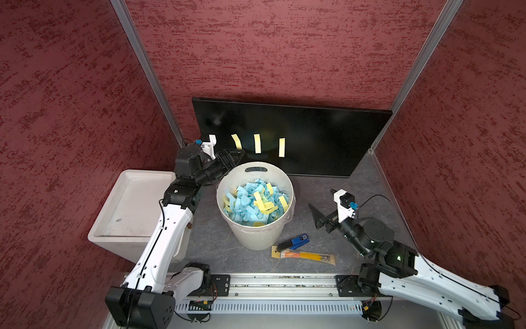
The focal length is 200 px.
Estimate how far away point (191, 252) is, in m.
0.836
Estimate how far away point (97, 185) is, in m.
0.649
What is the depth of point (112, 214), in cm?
68.2
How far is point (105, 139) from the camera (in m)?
0.673
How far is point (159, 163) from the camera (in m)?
1.010
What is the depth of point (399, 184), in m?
1.037
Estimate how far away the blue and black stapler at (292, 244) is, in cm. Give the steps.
Endpoints: (276, 249), (309, 238)
True span ≈ 15.3 cm
Span in the image = √((309 - 276)² + (249 - 238)²) = 35 px
Distance = focal length · true span / span in the image = 200 · 15.3 / 35 = 87.4 cm
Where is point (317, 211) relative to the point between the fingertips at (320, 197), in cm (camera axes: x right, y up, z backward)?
-2.4, -3.2, 5.9
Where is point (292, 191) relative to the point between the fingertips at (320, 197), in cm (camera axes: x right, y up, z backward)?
-9.1, 1.6, -2.3
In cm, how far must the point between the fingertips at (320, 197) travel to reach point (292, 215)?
11.2
